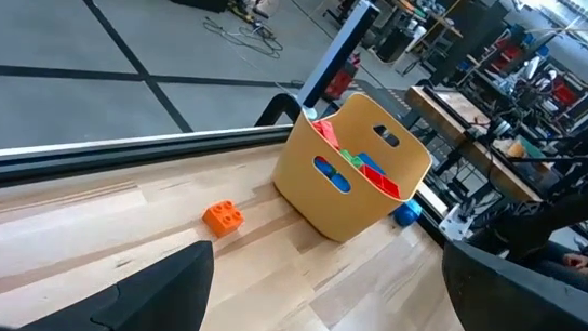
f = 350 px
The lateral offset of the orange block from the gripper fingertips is 9.6 centimeters to the left.
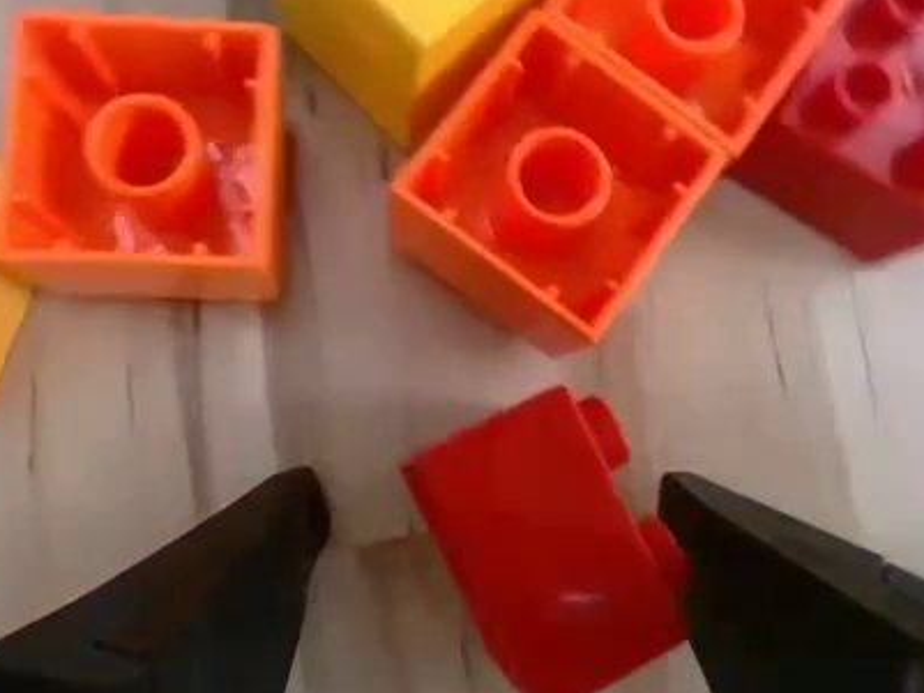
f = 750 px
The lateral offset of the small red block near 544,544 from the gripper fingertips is 0.3 centimeters to the right.
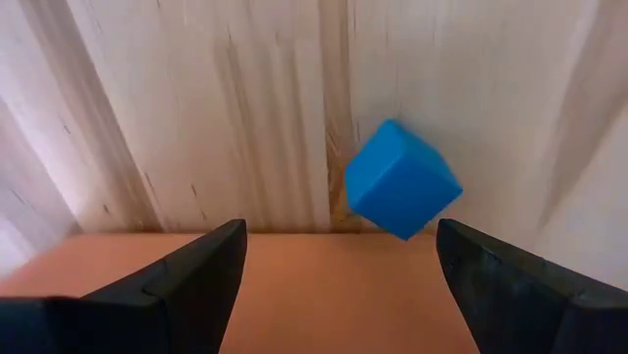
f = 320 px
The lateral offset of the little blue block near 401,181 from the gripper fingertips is 2.0 centimeters to the right.
